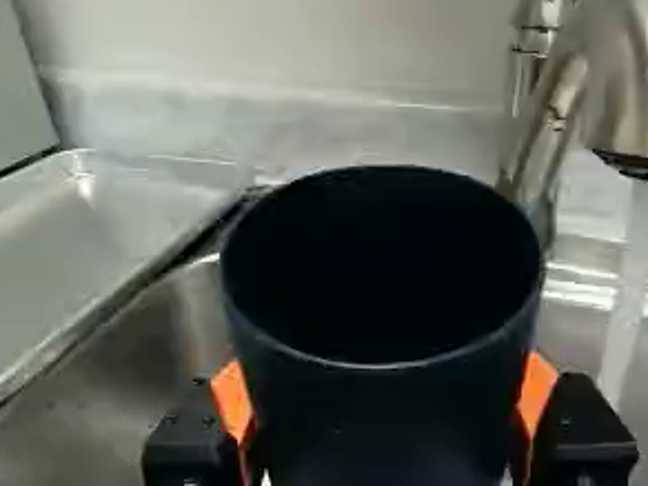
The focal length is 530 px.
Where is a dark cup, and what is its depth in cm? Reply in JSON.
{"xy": [385, 287], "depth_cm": 17.9}
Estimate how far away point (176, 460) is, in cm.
12.0
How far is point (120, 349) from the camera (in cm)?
34.8
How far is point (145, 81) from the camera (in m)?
0.528
